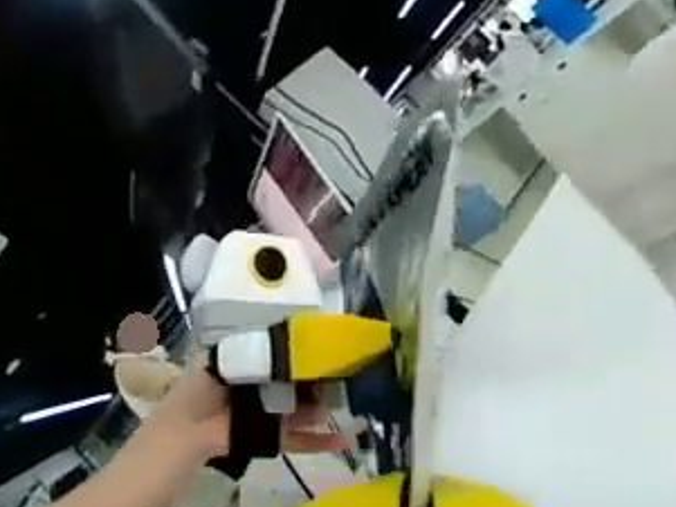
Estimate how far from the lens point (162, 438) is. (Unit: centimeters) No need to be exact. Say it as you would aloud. Twenty-seven centimetres.
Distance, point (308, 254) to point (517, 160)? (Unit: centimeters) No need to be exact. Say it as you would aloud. Three hundred twenty-four centimetres.
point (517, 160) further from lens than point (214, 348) Yes.
